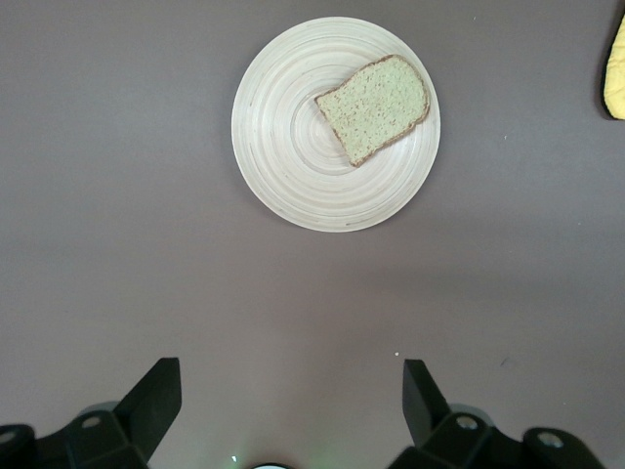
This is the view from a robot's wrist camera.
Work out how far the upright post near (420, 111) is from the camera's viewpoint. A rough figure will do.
I can't spot any upright post.
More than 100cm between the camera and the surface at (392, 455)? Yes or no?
no
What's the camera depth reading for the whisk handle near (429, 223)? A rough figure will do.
I can't tell, because I don't see any whisk handle.
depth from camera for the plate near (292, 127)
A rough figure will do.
58cm from the camera.
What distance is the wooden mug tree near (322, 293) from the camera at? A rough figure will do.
I can't tell, because I don't see any wooden mug tree.
